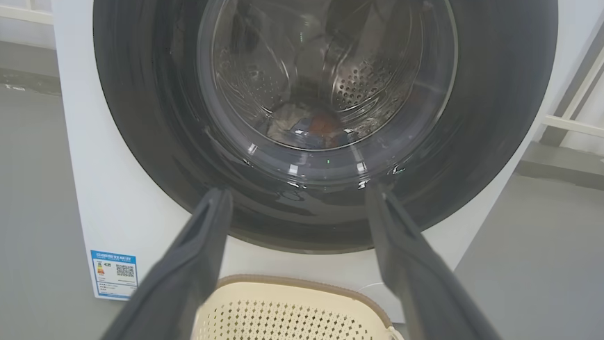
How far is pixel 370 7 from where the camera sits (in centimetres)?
35.0

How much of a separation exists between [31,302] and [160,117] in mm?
423

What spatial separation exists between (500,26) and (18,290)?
77.1cm

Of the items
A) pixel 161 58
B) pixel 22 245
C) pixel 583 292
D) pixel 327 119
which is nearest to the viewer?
pixel 161 58

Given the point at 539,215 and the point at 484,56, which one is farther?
the point at 539,215

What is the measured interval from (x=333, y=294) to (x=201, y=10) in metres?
0.424

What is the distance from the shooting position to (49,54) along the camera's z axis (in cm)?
104.6

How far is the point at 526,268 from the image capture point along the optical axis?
86.1 centimetres

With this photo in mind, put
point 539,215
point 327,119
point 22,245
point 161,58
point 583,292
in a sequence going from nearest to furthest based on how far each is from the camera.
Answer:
point 161,58 → point 327,119 → point 22,245 → point 583,292 → point 539,215

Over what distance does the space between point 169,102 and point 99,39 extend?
0.087 metres

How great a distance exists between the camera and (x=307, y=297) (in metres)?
0.528

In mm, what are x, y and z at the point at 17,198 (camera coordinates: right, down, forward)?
(-584, 59, 701)

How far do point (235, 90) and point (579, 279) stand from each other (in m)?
0.980

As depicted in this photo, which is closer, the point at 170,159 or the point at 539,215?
the point at 170,159

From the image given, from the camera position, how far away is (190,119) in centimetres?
37.7

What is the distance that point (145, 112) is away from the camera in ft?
1.156

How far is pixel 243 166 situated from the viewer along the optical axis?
0.410m

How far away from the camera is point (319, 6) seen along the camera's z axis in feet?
1.155

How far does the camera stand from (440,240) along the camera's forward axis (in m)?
0.513

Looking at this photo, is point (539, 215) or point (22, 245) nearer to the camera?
point (22, 245)

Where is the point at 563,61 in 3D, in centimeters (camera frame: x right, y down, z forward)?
(30.3, -12.4, 37.1)

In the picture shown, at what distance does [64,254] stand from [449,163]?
0.662m

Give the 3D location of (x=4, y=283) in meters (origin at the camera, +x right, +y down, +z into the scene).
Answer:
(-0.484, 0.185, 0.563)
